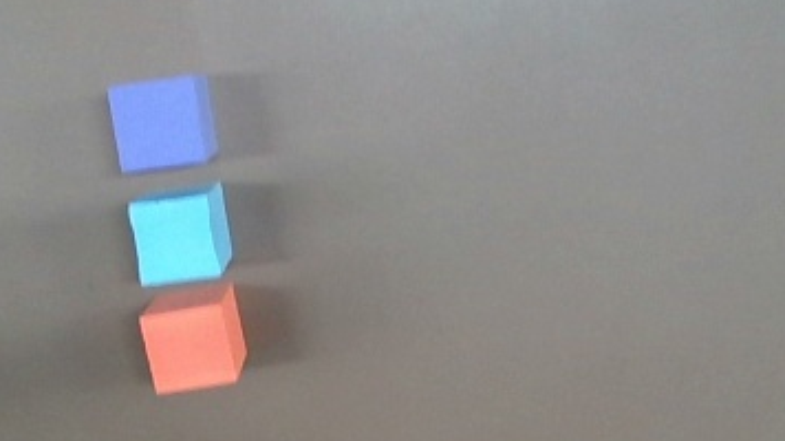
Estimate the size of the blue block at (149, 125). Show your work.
Actual span ≈ 6.9 cm
Edge pixels: (115, 130), (213, 116)
Span in the image = √((213 - 115)² + (130 - 116)²) = 99 px
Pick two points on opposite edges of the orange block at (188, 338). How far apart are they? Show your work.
Actual span ≈ 7.2 cm
Edge pixels: (146, 346), (242, 330)
Span in the image = √((242 - 146)² + (346 - 330)²) = 97 px
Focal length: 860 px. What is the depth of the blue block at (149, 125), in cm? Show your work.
Depth = focal length × actual span / span in the image = 860 × 6.9 / 99 = 59.9 cm
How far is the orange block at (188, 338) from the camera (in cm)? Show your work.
Depth = focal length × actual span / span in the image = 860 × 7.2 / 97 = 63.8 cm
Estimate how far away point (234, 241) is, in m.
0.675
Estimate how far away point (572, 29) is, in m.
0.635
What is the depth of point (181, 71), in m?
0.644
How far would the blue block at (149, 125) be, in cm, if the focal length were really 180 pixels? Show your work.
Depth = focal length × actual span / span in the image = 180 × 6.9 / 99 = 12.5 cm
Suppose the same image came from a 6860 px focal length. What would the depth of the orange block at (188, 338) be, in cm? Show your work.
Depth = focal length × actual span / span in the image = 6860 × 7.2 / 97 = 509.2 cm
